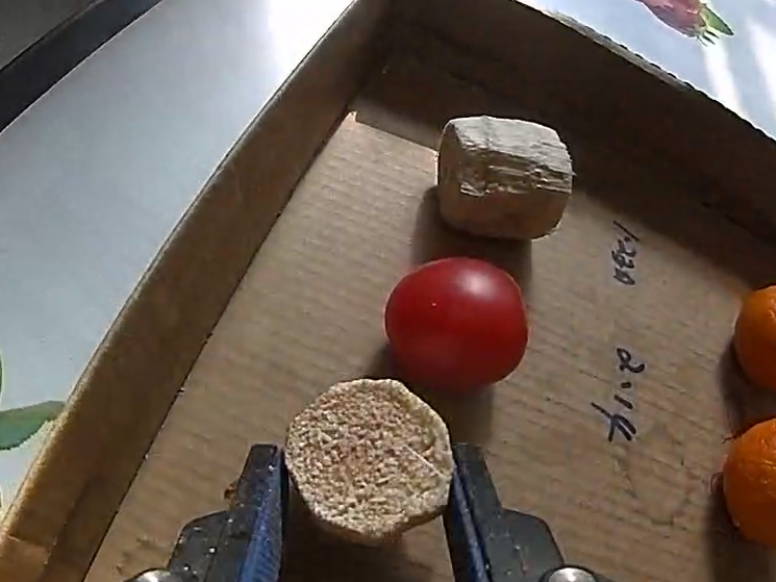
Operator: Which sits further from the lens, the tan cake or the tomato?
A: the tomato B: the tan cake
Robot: A
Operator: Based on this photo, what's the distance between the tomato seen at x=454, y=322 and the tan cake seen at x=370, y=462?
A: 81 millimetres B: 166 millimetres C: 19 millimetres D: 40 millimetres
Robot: D
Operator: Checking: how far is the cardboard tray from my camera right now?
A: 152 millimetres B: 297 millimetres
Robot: A
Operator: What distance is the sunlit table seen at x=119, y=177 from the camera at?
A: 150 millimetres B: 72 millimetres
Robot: A
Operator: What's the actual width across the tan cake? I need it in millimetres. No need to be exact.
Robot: 29 millimetres.
